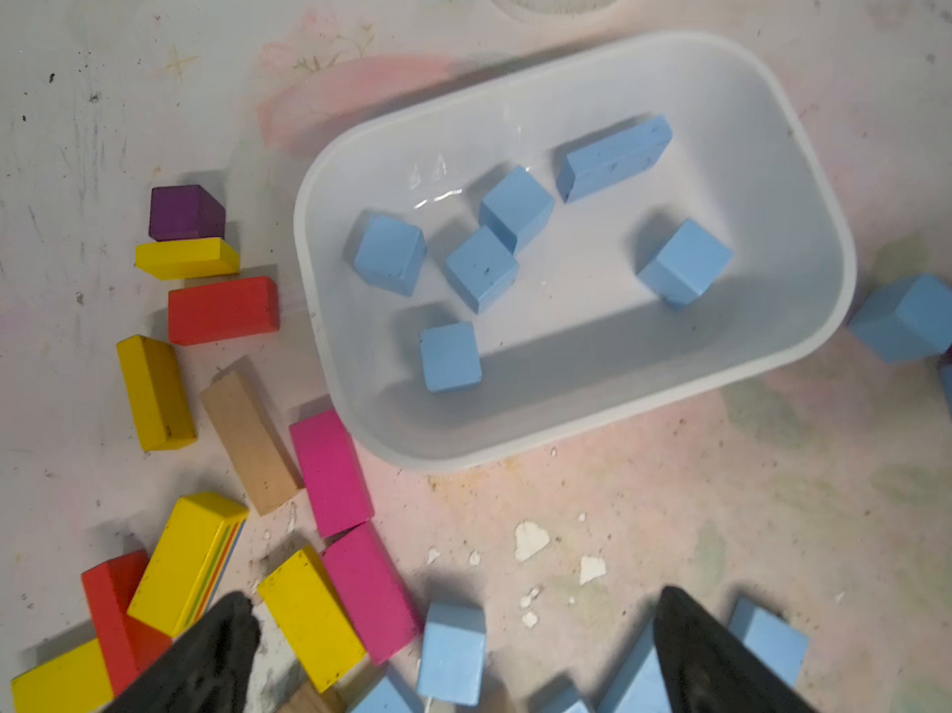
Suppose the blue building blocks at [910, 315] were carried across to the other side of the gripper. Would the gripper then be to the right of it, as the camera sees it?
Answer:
Yes.
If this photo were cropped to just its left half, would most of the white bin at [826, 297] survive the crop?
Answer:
No.
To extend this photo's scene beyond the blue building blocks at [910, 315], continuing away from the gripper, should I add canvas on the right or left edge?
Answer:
Right.
